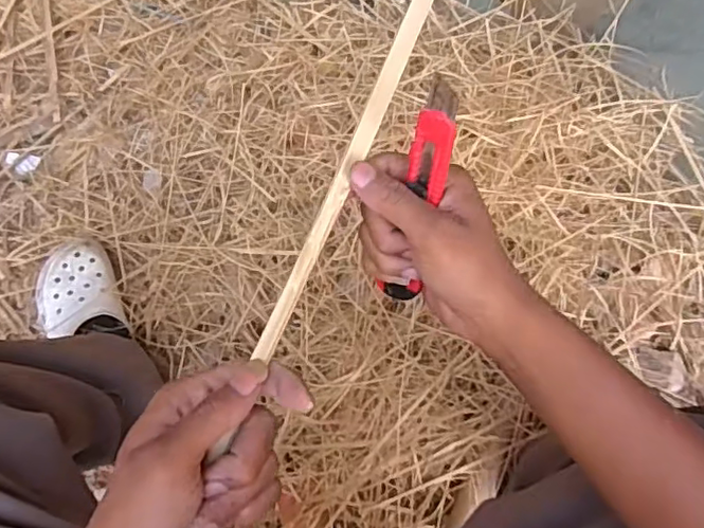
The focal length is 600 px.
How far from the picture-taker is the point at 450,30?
1.014 m

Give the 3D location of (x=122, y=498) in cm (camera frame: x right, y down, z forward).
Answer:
(-10.6, 10.5, 28.8)

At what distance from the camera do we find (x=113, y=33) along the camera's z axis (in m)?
0.974

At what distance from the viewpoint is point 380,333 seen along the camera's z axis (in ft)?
2.754

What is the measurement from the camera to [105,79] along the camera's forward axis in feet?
3.164

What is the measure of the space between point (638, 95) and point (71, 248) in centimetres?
86.7

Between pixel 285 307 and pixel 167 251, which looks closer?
pixel 285 307

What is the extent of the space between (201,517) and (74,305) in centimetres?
59.6

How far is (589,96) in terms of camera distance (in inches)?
36.51

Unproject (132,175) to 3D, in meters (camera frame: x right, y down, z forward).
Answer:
(-0.354, -0.145, 0.936)

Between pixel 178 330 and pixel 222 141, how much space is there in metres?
0.287

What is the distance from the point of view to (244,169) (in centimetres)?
87.8

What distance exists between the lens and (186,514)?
11.46 inches

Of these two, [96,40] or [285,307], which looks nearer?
[285,307]

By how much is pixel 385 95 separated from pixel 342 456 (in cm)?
58.0

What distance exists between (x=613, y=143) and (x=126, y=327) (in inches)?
29.34

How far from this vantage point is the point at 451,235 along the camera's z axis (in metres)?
0.324

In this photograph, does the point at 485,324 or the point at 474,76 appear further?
the point at 474,76

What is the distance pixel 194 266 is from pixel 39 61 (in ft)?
1.504

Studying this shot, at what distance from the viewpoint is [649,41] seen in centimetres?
91.3

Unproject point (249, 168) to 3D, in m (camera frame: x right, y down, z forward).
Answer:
(-0.156, -0.146, 0.881)
